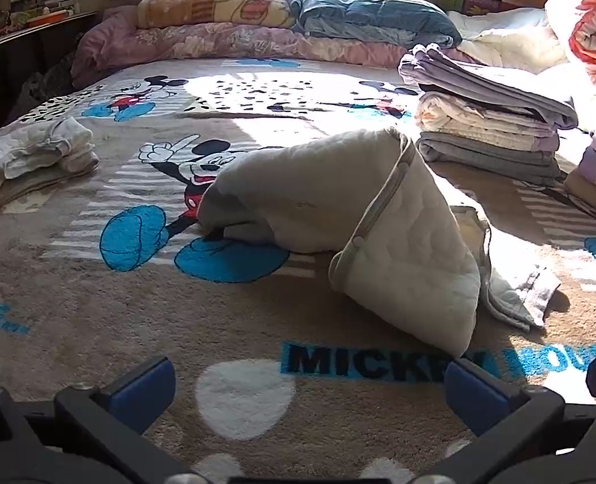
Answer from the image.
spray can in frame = No
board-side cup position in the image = Not in view
